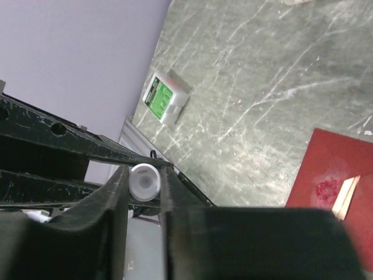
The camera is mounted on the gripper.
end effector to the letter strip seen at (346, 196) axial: 84mm
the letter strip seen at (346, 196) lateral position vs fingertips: 271mm to the right
